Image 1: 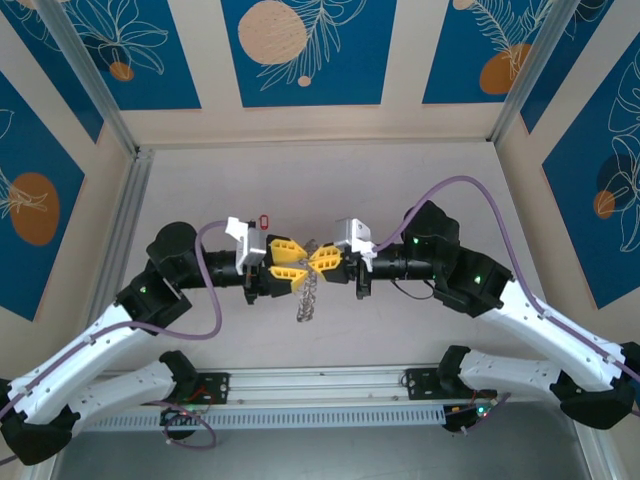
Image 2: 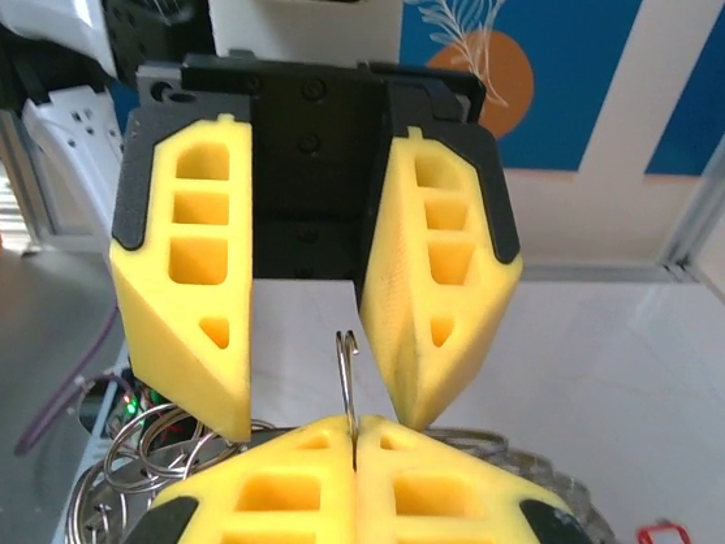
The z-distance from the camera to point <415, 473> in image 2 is 7.2 centimetres.
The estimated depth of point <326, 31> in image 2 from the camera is 13.7 centimetres.
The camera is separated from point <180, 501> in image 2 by 6.3 centimetres.
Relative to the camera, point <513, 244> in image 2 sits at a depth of 10.8 centimetres.
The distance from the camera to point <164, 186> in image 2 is 9.9 centimetres.
